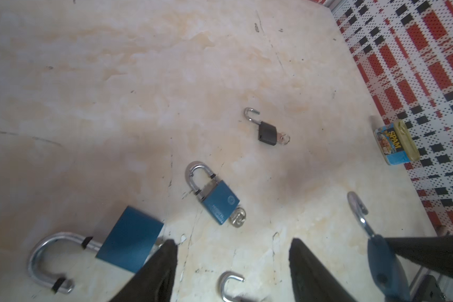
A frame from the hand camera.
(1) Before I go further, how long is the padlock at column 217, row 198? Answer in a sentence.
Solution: The longest visible dimension of the padlock at column 217, row 198 is 3.0in.
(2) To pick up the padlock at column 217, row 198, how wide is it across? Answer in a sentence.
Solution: For the padlock at column 217, row 198, the width is 1.4in.
